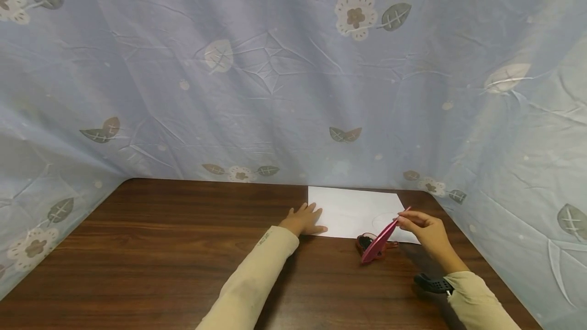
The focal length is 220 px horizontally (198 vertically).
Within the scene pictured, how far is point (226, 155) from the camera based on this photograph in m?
0.64

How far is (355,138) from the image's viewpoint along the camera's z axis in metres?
0.60

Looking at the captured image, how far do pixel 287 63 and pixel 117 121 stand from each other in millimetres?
452

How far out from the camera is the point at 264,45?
17.53 inches

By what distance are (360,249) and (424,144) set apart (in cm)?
36.8

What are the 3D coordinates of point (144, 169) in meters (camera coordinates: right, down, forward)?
(-0.450, 0.017, 0.667)

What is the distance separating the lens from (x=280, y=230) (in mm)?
431

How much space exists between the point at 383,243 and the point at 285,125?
39.2 centimetres

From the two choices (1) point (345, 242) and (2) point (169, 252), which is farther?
(1) point (345, 242)

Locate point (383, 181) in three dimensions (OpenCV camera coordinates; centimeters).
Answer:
(30.0, 6.4, 73.8)

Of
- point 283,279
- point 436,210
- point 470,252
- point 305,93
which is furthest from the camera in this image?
point 436,210

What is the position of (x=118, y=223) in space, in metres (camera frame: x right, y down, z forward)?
(-0.439, 0.166, 0.555)

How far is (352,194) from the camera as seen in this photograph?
0.74 metres

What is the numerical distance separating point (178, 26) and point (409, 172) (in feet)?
2.38

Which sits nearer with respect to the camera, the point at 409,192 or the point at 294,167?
the point at 294,167

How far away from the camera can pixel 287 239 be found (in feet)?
1.33

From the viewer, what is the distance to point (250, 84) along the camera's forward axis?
0.50 metres

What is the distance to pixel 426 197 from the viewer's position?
0.75m

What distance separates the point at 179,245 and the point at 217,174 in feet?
0.84

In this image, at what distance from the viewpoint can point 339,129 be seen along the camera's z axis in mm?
586

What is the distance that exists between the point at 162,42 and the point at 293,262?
22.85 inches

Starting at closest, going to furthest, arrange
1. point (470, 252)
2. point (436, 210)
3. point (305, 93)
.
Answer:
1. point (305, 93)
2. point (470, 252)
3. point (436, 210)
